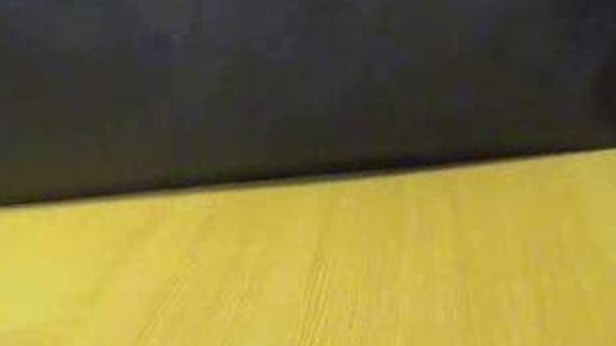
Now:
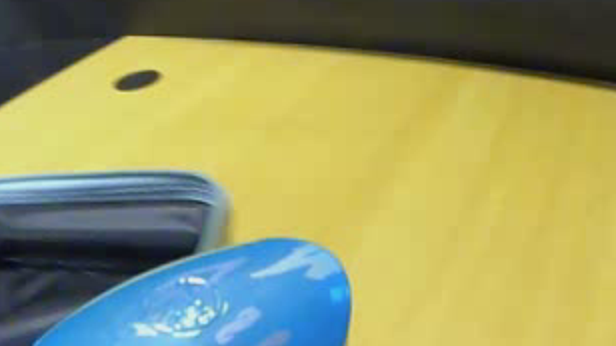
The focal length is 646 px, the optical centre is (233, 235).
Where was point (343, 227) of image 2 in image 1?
[62, 343]
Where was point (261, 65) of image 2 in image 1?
[12, 223]
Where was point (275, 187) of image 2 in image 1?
[15, 322]
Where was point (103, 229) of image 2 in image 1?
out of view
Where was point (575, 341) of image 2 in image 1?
out of view
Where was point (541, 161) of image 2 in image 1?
[220, 258]
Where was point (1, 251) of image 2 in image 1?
out of view
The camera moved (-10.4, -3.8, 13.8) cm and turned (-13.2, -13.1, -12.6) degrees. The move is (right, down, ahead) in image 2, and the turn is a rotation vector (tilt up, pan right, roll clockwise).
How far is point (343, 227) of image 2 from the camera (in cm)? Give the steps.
In image 1: (62, 343)
Lens distortion: too large to triangulate
Depth by eye ≈ 44.8 cm
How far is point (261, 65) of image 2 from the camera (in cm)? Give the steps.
In image 1: (12, 223)
Lens distortion: too large to triangulate
Depth by eye ≈ 72.2 cm
